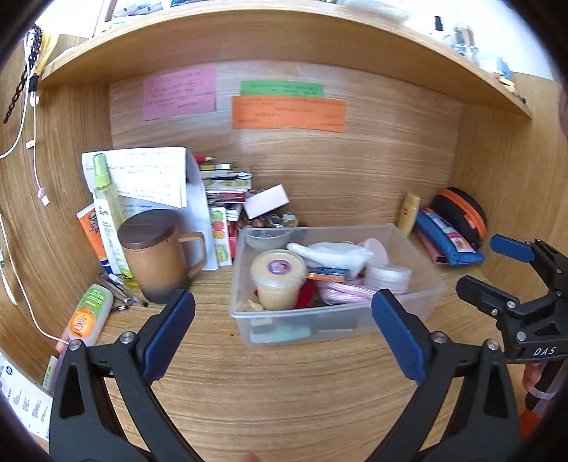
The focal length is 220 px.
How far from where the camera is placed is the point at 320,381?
19.6cm

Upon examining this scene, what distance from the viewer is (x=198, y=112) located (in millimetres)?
331

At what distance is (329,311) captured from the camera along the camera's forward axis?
19.9cm

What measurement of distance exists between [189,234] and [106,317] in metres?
0.190

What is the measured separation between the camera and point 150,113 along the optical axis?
0.311 metres

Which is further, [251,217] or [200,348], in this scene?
[251,217]

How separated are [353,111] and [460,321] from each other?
419mm

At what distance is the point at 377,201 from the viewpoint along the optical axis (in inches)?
18.04

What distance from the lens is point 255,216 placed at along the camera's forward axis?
1.208 ft

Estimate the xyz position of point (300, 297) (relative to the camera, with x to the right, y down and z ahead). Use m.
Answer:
(0.023, 0.091, 0.284)

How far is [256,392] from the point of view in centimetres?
18.2

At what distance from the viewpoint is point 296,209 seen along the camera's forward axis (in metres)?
0.447

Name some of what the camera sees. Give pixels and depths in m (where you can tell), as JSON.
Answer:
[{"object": "clear plastic box", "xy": [419, 305]}, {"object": "brown lidded mug", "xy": [159, 256], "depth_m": 0.240}, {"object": "yellow lidded tub", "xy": [278, 275], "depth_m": 0.251}]

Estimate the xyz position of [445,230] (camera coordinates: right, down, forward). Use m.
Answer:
(0.333, 0.001, 0.358)

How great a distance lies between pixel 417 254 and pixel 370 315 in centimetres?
12.6

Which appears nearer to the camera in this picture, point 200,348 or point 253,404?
point 253,404

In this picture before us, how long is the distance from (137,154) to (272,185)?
26.1 cm

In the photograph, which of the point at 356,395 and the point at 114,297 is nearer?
the point at 356,395
